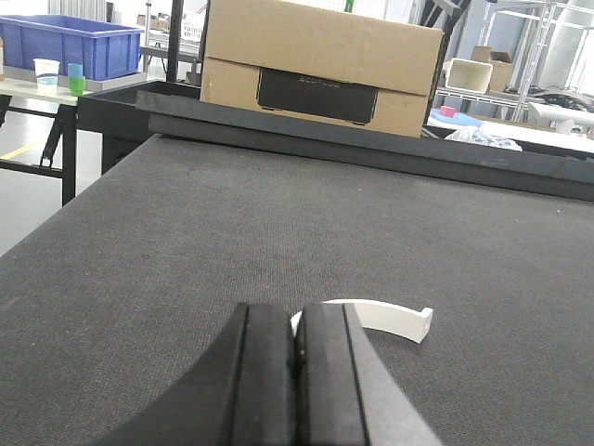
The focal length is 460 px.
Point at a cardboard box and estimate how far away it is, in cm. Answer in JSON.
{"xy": [281, 58], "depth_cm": 96.6}
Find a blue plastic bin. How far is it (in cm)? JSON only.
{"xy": [99, 44], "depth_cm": 149.7}
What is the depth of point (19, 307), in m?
0.367
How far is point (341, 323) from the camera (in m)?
0.100
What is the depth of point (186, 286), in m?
0.435
